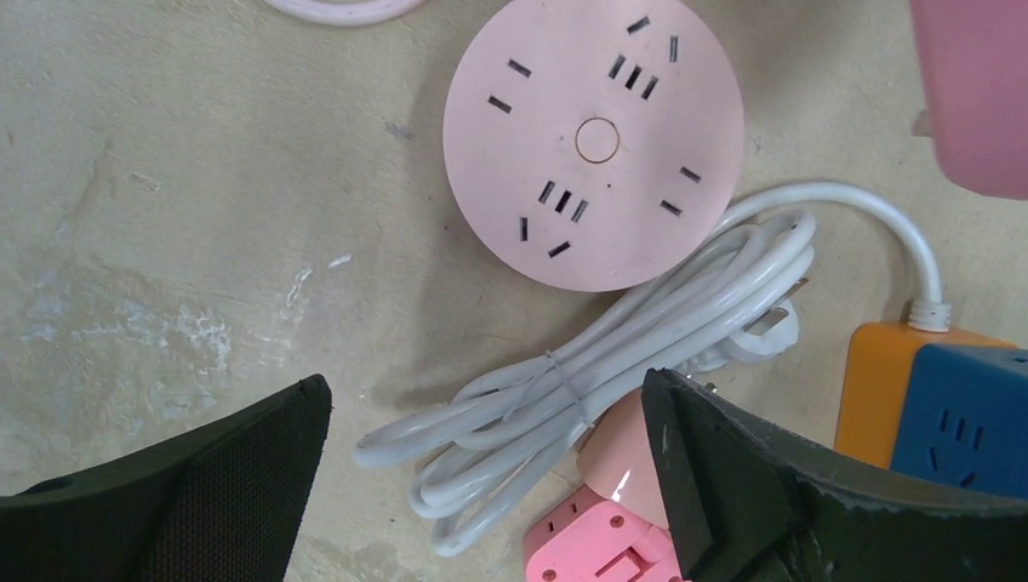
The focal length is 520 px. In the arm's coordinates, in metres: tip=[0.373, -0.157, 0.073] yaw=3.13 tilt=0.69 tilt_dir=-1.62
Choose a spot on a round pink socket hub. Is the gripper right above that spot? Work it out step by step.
Round pink socket hub: pixel (594, 138)
Going straight down, the gripper lands at: (496, 333)
Offset right in the picture ≈ 0.032 m
Offset up in the picture ≈ 0.071 m
Picture right, in the arm's axes = (cos(yaw), sin(yaw)) = (cos(3.13), sin(3.13)) = (-1.000, 0.012)
Picture up, in the arm's axes = (-sin(yaw), cos(yaw)) = (-0.012, -1.000)
Move = offset right × picture right + offset up × picture up = 0.032 × (-1.000, 0.012) + 0.071 × (-0.012, -1.000) = (-0.033, -0.071) m
Goal = tip + move = (0.373, -0.157) + (-0.033, -0.071) = (0.340, -0.228) m
Distance to move = √((-0.033)² + (-0.071)²) = 0.078 m
Lined up (within 0.02 m)? 0.078 ≥ 0.02, so no
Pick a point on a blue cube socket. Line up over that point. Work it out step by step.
Blue cube socket: pixel (961, 439)
Going straight down, the gripper lands at: (496, 333)
Offset right in the picture ≈ 0.153 m
Offset up in the picture ≈ -0.025 m
Picture right, in the arm's axes = (cos(yaw), sin(yaw)) = (cos(3.13), sin(3.13)) = (-1.000, 0.012)
Picture up, in the arm's axes = (-sin(yaw), cos(yaw)) = (-0.012, -1.000)
Move = offset right × picture right + offset up × picture up = 0.153 × (-1.000, 0.012) + (-0.025) × (-0.012, -1.000) = (-0.153, 0.027) m
Goal = tip + move = (0.373, -0.157) + (-0.153, 0.027) = (0.220, -0.130) m
Distance to move = √((-0.153)² + 0.027²) = 0.155 m
Lined up already (within 0.02 m)? 0.155 ≥ 0.02, so no
